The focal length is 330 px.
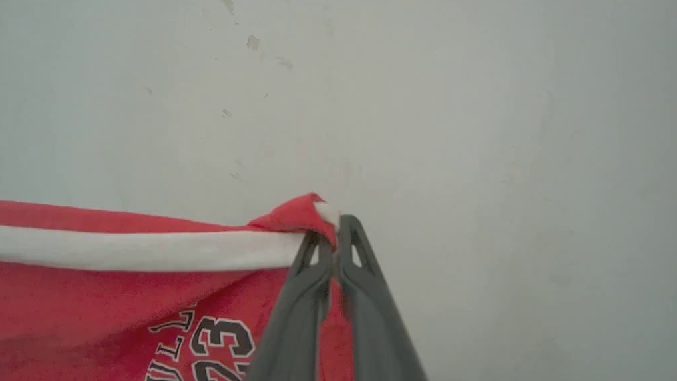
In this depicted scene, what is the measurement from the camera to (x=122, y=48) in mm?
467

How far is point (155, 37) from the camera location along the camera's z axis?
1.477ft

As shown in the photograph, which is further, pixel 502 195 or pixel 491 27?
pixel 502 195

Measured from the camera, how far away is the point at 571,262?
39.6 centimetres

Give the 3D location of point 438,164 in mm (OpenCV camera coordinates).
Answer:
(119, -30, 391)

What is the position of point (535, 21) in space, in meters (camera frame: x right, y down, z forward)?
(0.203, -0.174, 0.329)

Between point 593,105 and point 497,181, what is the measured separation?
12.1 centimetres

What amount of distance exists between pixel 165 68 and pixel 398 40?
32.8cm

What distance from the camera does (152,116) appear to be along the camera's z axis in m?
0.488

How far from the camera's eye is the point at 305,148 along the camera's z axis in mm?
435

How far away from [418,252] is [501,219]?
0.113m

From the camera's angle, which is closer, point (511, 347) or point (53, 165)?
point (511, 347)

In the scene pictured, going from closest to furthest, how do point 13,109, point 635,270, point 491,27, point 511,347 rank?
1. point 491,27
2. point 635,270
3. point 511,347
4. point 13,109

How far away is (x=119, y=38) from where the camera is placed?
464 millimetres

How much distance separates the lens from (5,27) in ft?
1.668

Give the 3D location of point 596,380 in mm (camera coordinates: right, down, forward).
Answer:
(370, 273, 462)

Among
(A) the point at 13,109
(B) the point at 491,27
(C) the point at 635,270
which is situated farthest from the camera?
(A) the point at 13,109

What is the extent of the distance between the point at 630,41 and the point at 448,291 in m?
0.352

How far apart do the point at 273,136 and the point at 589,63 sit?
369mm

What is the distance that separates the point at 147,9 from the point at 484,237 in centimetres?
54.5

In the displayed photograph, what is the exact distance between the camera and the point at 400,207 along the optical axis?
425 millimetres

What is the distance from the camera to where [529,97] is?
1.147 ft

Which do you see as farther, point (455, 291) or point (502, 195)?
point (455, 291)
